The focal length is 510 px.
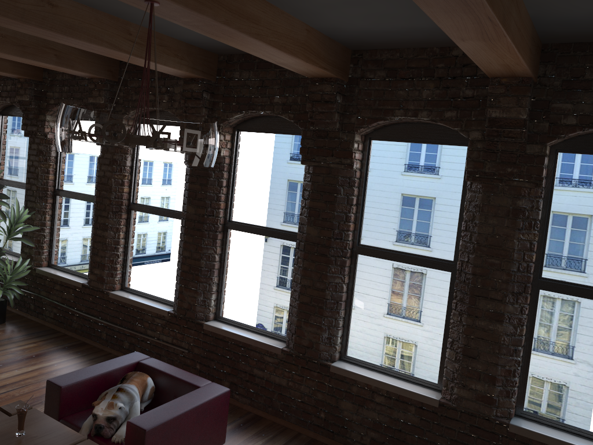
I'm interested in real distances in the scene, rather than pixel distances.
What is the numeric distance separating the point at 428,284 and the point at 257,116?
2285mm

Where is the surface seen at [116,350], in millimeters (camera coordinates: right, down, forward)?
(-2078, 1749, 5927)

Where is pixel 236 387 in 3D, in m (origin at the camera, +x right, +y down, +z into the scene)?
(-0.59, 1.84, 5.01)

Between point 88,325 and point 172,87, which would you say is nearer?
point 172,87

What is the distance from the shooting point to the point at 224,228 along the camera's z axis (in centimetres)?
530

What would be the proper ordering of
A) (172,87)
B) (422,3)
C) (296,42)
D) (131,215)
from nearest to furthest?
(422,3) → (296,42) → (172,87) → (131,215)

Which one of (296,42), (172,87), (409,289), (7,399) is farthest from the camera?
(172,87)

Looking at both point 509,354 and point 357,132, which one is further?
point 357,132

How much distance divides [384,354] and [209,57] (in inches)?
126

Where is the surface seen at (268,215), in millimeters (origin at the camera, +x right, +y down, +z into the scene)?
(-277, 168, 5056)

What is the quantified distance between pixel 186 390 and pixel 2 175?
208 inches

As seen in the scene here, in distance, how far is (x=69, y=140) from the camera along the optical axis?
2.35 meters

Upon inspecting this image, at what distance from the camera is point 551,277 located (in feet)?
12.3

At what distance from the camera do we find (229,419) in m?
4.70

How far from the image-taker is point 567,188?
3.69m

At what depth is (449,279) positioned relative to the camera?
13.5 feet

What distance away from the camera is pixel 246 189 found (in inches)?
205

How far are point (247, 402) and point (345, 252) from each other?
1.81 metres

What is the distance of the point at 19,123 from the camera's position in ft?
24.0

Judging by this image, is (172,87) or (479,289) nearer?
(479,289)

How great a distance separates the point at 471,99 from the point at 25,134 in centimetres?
582

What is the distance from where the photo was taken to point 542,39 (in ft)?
11.3

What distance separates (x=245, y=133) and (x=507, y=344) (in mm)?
3058
